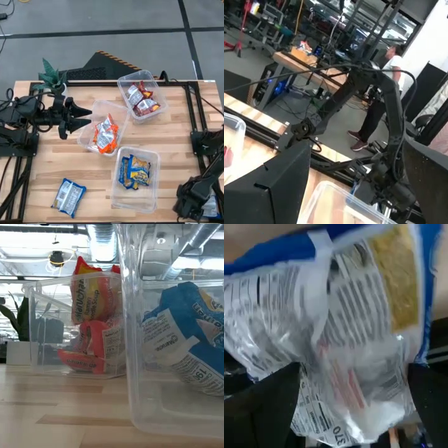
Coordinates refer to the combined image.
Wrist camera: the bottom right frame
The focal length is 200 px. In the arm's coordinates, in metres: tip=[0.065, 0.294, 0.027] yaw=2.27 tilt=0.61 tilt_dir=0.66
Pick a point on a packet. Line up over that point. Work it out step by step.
Packet: at (340, 317)
Where the gripper would land: (356, 372)
Offset right in the image ≈ -0.010 m
Offset up in the image ≈ 0.030 m
Image right, in the arm's axes = (cos(yaw), sin(yaw)) = (cos(2.27), sin(2.27)) = (-0.644, 0.765)
Image up, in the arm's axes = (-sin(yaw), cos(yaw)) = (-0.765, -0.644)
Move = offset right * image right + offset up * image up = -0.010 * (-0.644, 0.765) + 0.030 * (-0.765, -0.644) = (-0.017, -0.027) m
Target = tip + move = (0.065, 0.294) + (-0.017, -0.027) = (0.048, 0.267) m
Length of the move = sqrt((-0.017)^2 + (-0.027)^2) = 0.032 m
Lined up already (within 0.02 m)? 0.032 >= 0.02, so no
